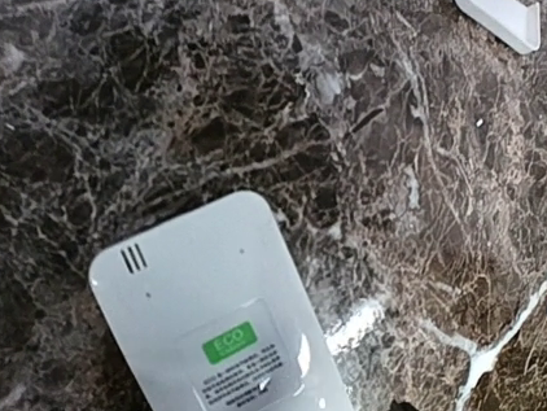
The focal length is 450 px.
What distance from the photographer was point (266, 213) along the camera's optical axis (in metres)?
0.125

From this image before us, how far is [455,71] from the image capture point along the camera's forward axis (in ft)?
0.590

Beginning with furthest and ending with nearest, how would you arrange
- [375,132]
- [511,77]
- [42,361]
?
1. [511,77]
2. [375,132]
3. [42,361]

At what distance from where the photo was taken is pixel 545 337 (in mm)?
188

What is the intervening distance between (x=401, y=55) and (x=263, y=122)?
2.72 inches

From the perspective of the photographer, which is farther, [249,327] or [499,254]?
[499,254]

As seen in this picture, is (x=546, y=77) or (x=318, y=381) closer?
(x=318, y=381)

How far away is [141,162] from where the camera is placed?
0.431 ft

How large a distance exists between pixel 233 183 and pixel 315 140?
0.109 ft

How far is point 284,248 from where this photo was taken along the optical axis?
0.414 feet

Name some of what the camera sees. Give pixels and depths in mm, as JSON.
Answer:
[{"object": "white remote control", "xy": [230, 358], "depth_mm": 118}]

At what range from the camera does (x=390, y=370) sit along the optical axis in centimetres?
15.5

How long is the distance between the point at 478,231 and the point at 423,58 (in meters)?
0.075

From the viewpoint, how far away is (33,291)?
0.382ft

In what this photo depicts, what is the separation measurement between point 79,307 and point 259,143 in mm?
77

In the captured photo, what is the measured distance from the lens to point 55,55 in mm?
124

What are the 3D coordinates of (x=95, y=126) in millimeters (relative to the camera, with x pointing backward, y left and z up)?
(-127, 54, 24)

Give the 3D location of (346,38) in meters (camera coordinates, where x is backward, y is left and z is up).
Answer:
(-0.161, -0.029, 0.064)
